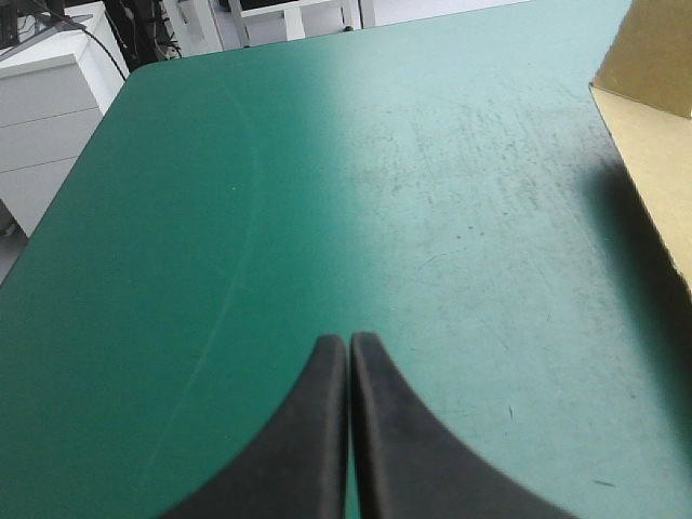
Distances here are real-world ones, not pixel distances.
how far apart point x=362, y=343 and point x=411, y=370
Around 8.4 inches.

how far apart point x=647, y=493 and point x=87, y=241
Around 16.8 inches.

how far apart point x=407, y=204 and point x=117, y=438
Around 10.2 inches.

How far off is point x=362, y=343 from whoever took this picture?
I'd estimate 4.4 inches.

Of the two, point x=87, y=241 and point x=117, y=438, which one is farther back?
Point x=87, y=241 is farther.

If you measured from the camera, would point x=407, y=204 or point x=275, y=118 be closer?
That would be point x=407, y=204.

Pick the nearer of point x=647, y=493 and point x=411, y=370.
It's point x=647, y=493.

